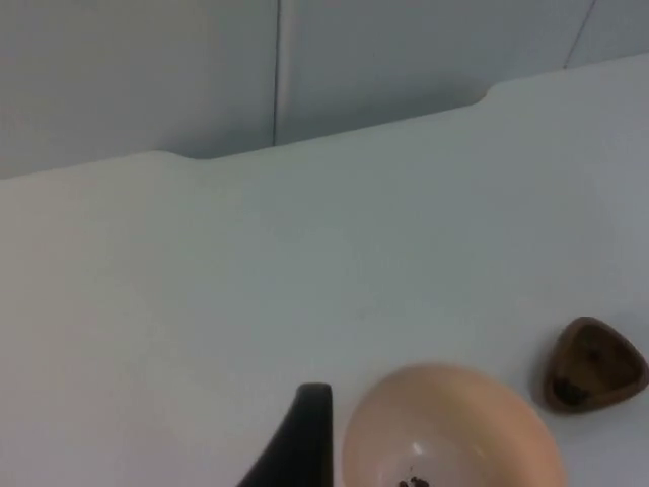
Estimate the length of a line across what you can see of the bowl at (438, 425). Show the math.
Actual span ≈ 13.1 cm
Edges: (348, 425), (544, 425)
Apparent span = 544 − 348 = 196 px
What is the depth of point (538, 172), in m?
0.69
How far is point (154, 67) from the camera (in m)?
0.57
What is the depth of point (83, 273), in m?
0.54
